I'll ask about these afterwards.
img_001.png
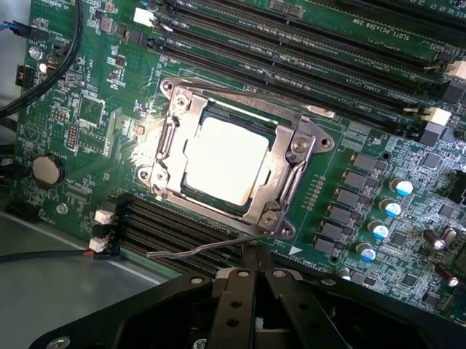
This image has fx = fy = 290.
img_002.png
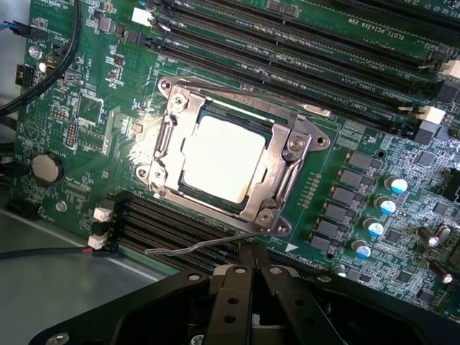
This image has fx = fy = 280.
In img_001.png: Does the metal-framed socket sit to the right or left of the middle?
Right

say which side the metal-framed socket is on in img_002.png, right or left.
Right

